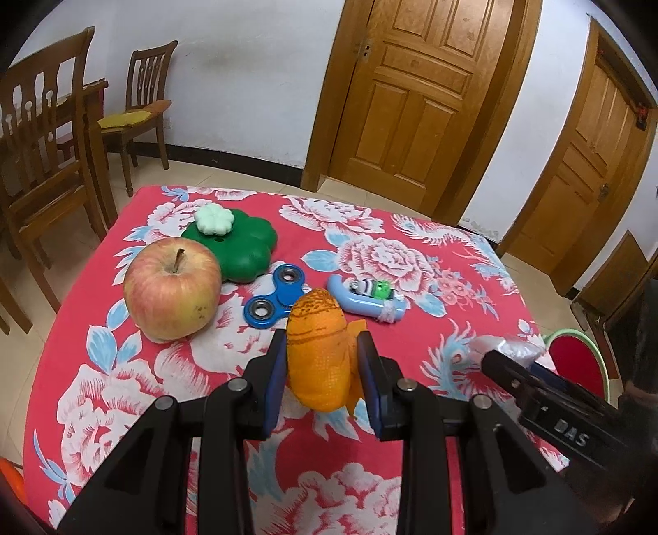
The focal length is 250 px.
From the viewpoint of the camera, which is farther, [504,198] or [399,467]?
[504,198]

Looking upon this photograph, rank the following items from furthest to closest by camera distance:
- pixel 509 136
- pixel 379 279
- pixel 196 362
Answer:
pixel 509 136 > pixel 379 279 > pixel 196 362

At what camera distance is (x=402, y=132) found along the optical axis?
133.3 centimetres

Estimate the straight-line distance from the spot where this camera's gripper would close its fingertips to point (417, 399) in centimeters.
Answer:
6.9

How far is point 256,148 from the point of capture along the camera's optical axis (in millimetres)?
1372

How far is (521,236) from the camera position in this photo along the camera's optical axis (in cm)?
147.8

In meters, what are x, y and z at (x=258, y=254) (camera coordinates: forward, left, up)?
(0.213, 0.059, 0.015)

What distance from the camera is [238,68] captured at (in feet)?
3.351

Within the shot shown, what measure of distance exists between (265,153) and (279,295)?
4.713ft

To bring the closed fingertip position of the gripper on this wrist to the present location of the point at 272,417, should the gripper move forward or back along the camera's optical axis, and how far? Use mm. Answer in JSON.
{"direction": "back", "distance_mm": 58}

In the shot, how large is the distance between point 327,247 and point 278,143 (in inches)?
51.59

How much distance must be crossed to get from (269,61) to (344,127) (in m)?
0.640

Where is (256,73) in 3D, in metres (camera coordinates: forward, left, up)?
(1.038, 0.382, 1.098)

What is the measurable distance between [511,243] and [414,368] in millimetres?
1654

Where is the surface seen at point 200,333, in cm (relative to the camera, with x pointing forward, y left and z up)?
(17.3, 9.6, -4.6)

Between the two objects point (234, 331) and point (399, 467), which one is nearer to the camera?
point (399, 467)

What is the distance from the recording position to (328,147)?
1415 millimetres

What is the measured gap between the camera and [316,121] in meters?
1.190

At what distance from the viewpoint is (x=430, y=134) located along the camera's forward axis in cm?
127.8

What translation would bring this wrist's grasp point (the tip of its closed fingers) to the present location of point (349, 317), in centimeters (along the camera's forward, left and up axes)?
(8.4, -2.0, -0.4)

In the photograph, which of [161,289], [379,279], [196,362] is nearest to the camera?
[161,289]

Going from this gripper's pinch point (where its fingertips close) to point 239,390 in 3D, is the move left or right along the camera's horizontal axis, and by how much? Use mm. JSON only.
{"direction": "left", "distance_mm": 27}

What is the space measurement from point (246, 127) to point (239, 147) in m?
0.147

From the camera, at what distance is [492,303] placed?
27.0 cm

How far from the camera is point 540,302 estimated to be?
1.280m

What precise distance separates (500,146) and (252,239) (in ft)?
4.657

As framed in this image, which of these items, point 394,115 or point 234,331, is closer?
point 234,331
